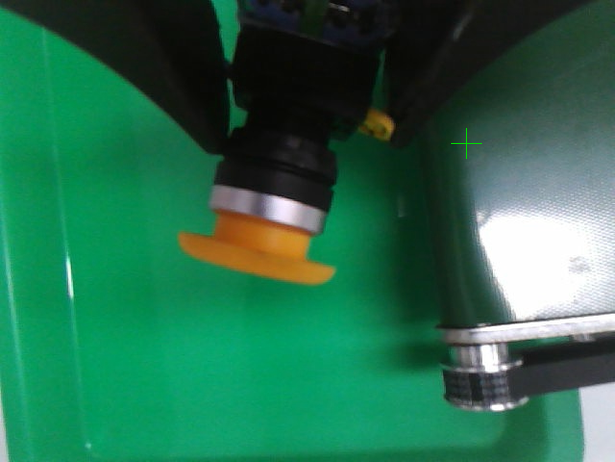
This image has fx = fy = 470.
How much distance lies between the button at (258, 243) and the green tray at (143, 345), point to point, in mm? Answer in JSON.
{"estimate_mm": 178}
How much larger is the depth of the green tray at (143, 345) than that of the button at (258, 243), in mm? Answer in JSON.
{"estimate_mm": 150}
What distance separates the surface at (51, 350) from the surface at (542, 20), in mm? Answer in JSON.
{"estimate_mm": 264}
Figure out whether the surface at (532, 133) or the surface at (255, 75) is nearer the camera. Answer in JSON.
{"estimate": "surface at (255, 75)"}
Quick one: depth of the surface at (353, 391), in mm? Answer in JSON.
{"estimate_mm": 236}
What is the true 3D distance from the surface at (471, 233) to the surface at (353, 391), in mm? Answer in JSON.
{"estimate_mm": 111}
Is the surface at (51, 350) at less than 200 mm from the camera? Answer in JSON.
{"estimate": false}
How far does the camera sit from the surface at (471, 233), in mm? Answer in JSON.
{"estimate_mm": 162}
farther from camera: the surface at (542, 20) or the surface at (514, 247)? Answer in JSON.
{"estimate": "surface at (514, 247)"}
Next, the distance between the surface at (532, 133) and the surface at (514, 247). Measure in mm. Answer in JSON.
{"estimate_mm": 38}
